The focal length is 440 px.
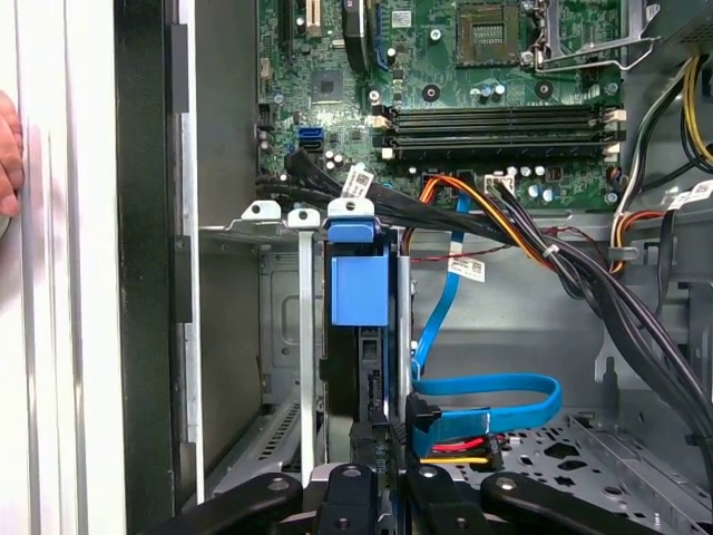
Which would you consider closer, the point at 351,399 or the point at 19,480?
the point at 351,399

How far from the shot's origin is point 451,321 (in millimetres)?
326

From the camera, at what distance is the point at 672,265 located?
0.793ft

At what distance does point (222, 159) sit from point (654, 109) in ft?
0.903

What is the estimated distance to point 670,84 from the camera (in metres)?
0.297

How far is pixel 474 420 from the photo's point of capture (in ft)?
0.541

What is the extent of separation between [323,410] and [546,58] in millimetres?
272

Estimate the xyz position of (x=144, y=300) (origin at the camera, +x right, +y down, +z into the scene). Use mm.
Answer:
(-75, 9, 158)

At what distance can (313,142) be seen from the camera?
306 mm

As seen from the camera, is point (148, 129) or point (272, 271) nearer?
point (148, 129)

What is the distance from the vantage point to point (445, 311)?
255 millimetres

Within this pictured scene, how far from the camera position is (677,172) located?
0.976 feet

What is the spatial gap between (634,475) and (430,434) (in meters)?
0.152

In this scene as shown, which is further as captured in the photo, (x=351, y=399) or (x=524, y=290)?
(x=524, y=290)

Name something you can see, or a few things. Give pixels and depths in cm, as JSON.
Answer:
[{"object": "blue bracket", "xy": [359, 280], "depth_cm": 16.8}]

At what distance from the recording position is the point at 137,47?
15.5 centimetres

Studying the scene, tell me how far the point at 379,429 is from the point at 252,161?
204mm

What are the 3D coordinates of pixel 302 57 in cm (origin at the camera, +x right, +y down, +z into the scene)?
(-3.7, -15.3, 31.1)
